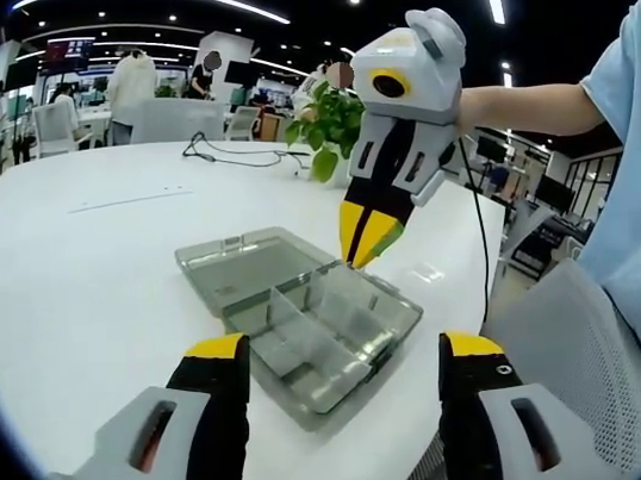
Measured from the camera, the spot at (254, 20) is 3.51 meters away.
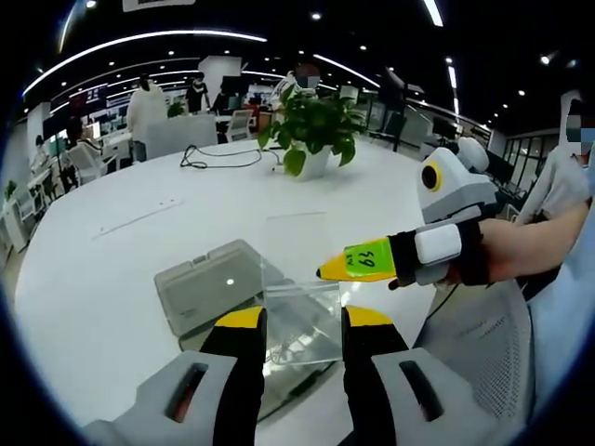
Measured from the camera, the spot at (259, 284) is 0.25 meters away.
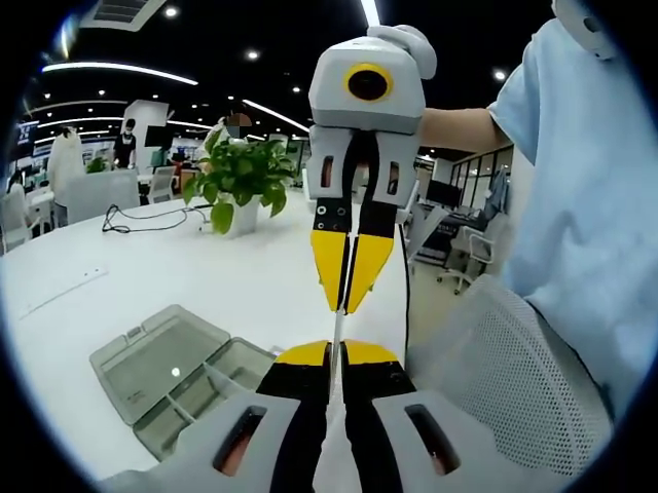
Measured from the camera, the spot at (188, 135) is 4.22 meters away.
